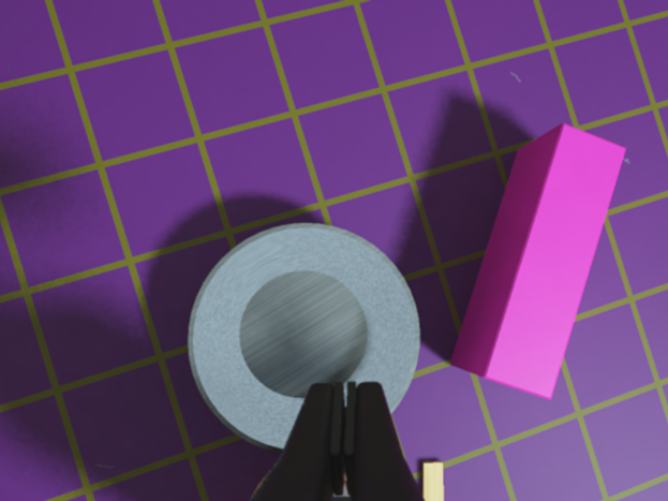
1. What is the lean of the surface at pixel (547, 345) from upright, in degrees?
90
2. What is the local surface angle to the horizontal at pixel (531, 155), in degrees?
90
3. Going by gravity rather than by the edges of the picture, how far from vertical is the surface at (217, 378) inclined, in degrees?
30
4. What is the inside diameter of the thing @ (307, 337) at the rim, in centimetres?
9
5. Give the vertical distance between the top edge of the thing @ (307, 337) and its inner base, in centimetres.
3
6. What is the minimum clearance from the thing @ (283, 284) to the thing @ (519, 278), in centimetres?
2
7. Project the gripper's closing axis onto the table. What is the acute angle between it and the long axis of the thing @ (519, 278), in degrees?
70
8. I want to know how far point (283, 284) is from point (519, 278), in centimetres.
11
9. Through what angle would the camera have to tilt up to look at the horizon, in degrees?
84
